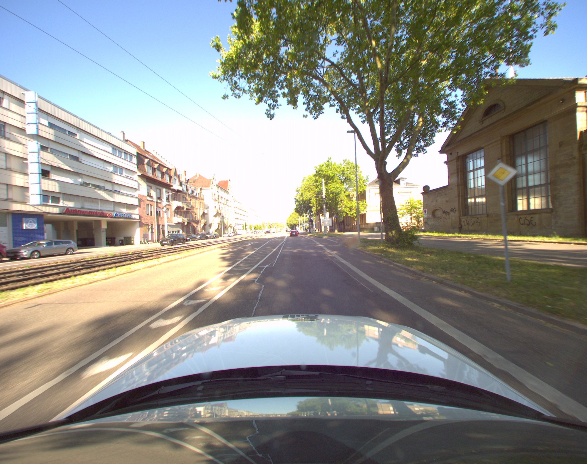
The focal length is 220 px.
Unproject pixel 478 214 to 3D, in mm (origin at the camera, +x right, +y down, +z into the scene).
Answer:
(15161, -1421, 17894)

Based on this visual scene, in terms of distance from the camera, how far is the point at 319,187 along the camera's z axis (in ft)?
143

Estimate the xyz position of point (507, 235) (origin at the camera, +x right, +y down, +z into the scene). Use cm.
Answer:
(1367, 25, 1390)

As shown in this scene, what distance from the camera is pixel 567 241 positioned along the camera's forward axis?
952 cm

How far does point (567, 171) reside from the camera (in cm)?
1171

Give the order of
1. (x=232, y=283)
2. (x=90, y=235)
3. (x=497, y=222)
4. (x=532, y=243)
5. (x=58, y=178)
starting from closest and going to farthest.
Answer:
(x=232, y=283)
(x=532, y=243)
(x=497, y=222)
(x=58, y=178)
(x=90, y=235)

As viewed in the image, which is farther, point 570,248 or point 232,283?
point 570,248

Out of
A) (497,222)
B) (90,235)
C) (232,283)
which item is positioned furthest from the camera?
(90,235)

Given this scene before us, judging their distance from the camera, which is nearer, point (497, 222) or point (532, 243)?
point (532, 243)

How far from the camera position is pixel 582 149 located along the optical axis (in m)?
11.1

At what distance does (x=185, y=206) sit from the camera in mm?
55409

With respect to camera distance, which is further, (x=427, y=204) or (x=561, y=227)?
(x=427, y=204)

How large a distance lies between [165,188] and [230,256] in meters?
41.6

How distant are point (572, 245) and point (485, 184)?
32.5 feet

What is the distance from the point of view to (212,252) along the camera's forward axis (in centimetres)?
1531

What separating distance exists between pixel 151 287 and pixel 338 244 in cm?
1529

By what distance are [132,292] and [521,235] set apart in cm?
1976

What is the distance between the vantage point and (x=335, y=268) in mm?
8849

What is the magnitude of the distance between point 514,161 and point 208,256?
841 inches

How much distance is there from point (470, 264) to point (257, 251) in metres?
11.9

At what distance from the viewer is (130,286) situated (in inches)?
249

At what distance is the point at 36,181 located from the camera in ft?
71.6

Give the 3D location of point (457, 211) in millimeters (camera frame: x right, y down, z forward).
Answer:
(14743, -1853, 19673)
